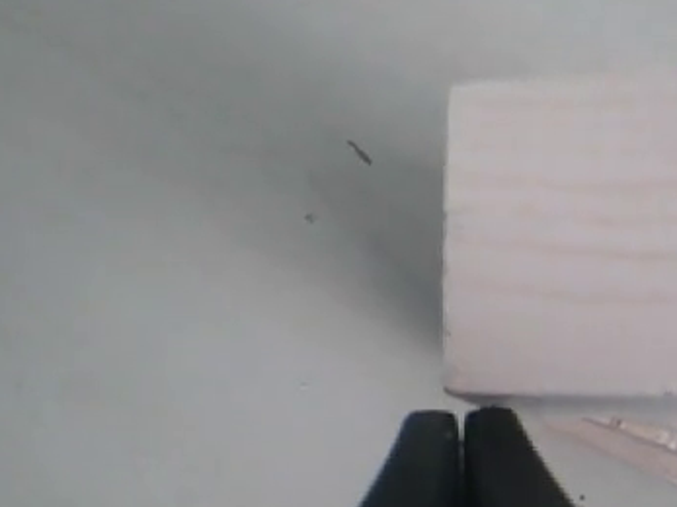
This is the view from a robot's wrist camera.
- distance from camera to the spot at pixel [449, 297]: 4.4 inches.
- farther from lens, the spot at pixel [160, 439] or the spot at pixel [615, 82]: The spot at pixel [160, 439].
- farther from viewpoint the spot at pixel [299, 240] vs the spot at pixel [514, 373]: The spot at pixel [299, 240].
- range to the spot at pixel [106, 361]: 15.5 inches.
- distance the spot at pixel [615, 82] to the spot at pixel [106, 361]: 12.4 inches.
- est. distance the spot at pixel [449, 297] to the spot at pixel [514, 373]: 0.5 inches.
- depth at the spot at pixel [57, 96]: 16.9 inches.
